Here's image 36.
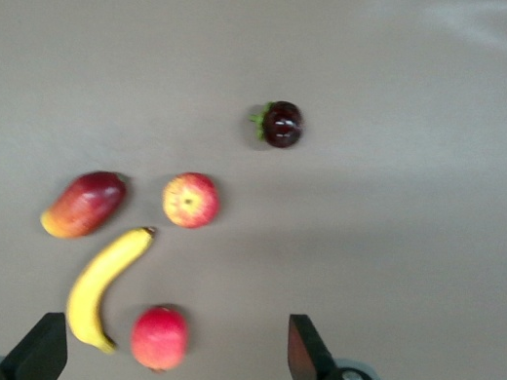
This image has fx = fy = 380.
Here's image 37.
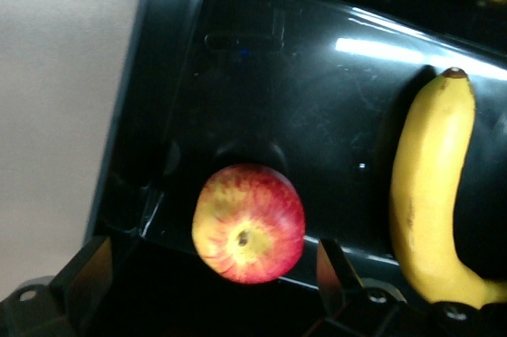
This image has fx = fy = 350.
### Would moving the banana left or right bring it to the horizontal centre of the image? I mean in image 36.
Right

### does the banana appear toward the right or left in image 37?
Right

